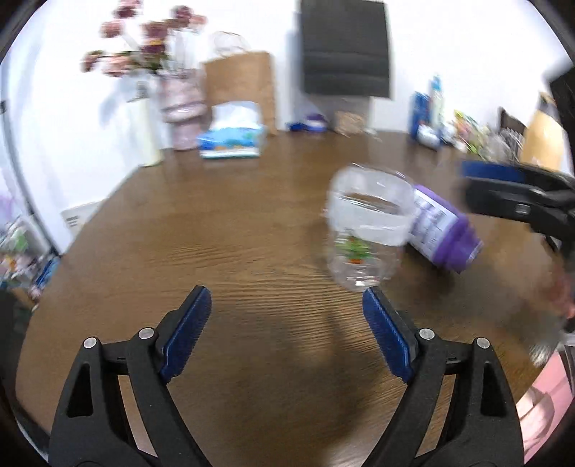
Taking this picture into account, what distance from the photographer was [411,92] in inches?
23.91

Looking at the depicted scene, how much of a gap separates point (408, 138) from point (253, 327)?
74.4 cm

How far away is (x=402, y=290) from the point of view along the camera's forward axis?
7.22 inches

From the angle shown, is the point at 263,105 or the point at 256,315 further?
the point at 263,105

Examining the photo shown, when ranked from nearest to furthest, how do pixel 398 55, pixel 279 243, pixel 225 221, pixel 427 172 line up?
1. pixel 279 243
2. pixel 225 221
3. pixel 427 172
4. pixel 398 55

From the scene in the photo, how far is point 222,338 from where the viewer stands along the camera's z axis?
15.8cm

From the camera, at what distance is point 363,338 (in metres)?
0.152

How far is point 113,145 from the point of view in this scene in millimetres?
612

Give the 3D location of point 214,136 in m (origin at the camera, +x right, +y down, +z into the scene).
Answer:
(-0.161, -0.208, 0.451)

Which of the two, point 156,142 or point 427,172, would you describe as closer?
point 427,172

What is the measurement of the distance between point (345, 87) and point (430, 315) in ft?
1.871

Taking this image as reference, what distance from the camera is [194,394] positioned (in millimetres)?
118

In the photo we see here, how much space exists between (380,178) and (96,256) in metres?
0.372

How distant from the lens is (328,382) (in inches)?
5.01

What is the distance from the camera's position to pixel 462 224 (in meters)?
0.162

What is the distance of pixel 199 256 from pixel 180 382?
14.1 cm

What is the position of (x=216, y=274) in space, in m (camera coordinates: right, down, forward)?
(-0.071, 0.046, 0.213)

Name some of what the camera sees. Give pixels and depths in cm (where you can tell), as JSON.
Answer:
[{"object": "brown wood-grain table", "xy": [251, 237], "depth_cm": 25.7}, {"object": "clear plastic cup", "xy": [366, 230]}, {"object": "purple cylindrical container", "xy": [445, 230], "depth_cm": 16.9}]
